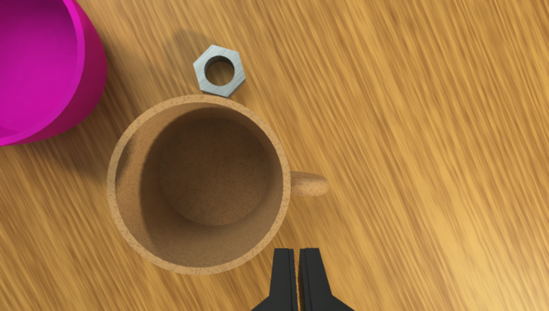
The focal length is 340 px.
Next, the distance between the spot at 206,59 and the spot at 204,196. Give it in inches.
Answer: 3.8
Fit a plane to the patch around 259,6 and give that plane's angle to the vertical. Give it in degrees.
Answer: 90
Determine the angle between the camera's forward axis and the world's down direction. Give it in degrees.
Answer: 6
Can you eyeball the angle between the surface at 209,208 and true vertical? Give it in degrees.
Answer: 90
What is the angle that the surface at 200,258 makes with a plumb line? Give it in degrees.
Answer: 0
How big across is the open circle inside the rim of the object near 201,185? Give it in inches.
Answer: 3.1
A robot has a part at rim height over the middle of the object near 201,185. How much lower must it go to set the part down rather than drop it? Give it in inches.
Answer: 3.3
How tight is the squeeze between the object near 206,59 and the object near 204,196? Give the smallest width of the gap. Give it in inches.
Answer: 0.4
